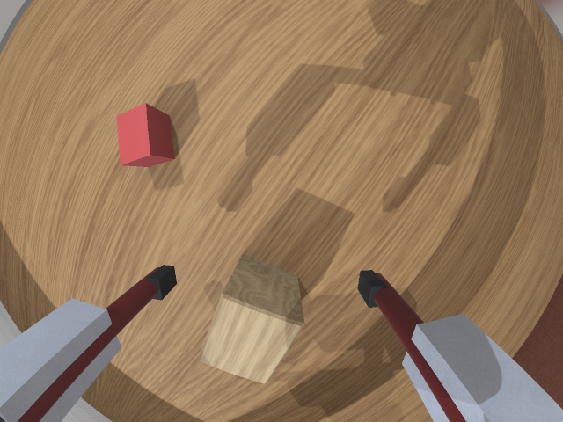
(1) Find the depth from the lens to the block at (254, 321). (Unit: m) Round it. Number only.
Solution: 0.10
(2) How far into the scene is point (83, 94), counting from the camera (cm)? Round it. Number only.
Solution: 15
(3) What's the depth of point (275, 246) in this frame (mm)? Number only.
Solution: 166
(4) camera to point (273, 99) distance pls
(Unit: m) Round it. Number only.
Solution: 0.15
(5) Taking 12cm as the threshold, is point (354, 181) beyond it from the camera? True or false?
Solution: True
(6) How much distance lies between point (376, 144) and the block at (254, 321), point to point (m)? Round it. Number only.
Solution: 0.14
